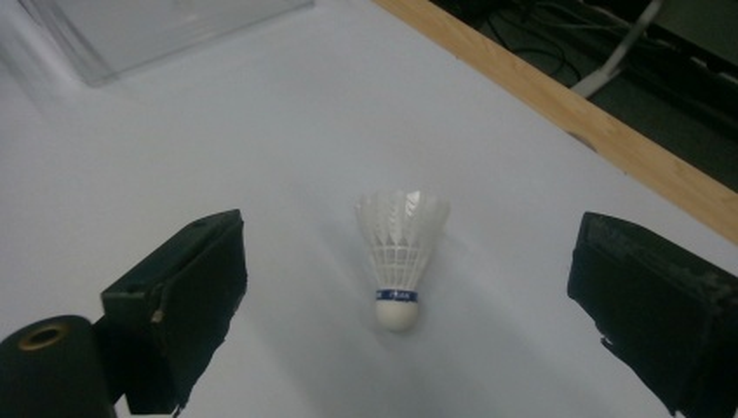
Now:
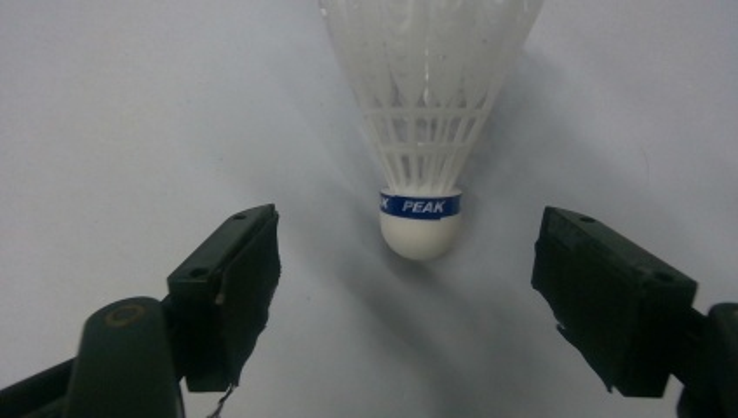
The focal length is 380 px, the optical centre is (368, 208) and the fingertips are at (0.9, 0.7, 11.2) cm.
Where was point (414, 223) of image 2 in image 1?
[394, 303]
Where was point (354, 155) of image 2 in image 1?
[360, 279]
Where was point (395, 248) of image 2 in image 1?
[382, 320]
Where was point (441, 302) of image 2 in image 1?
[406, 362]
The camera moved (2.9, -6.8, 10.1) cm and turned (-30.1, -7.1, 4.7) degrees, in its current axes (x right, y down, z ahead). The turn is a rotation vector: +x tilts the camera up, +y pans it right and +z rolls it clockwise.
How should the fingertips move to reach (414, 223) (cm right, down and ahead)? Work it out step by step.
Match in image 1: (394, 303)
Lens distortion: small
Corrected for the turn = (394, 303) rotated by (30.1, 7.1, -4.7) degrees = (443, 94)
Shift in y = 94 - 223 = -129 px
Pixels from centre = 94 - 208 = -114 px
Depth = (focal length * move down - pixels from centre * move ahead) / shift = (380 * (-6.8) - (-114) * 10.1) / (-129) = (-2584 - (-1151.4)) / (-129) = -1432.6 / (-129) = 11.1 cm
Right of the camera = (x - centre x) * depth / focal length = (414 - 368) * 11.1 / 380 = 1.3 cm
Down from the camera = (y - centre y) * depth / focal length = (223 - 208) * 11.1 / 380 = 0.4 cm
From the fingertips = (right, down, depth) - fingertips = (1.3, 0.4, 11.1) - (0.9, 0.7, 11.2) = (0.4, -0.3, -0.1) cm
Would closing now pinch that exact spot? yes
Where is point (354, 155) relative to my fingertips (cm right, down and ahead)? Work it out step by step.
Match in image 1: (360, 279)
Lens distortion: small
Corrected for the turn = (360, 279) rotated by (30.1, 7.1, -4.7) degrees = (406, 71)
Shift in y = 71 - 155 = -84 px
Pixels from centre = 71 - 208 = -137 px
Depth = (focal length * move down - pixels from centre * move ahead) / shift = (380 * (-6.8) - (-137) * 10.1) / (-84) = (-2584 - (-1383.7)) / (-84) = -1200.3 / (-84) = 14.3 cm
Right of the camera = (x - centre x) * depth / focal length = (354 - 368) * 14.3 / 380 = -0.5 cm
Down from the camera = (y - centre y) * depth / focal length = (155 - 208) * 14.3 / 380 = -2.0 cm
From the fingertips = (right, down, depth) - fingertips = (-0.5, -2.0, 14.3) - (0.9, 0.7, 11.2) = (-1.4, -2.7, 3.1) cm
Would closing now pinch that exact spot? no
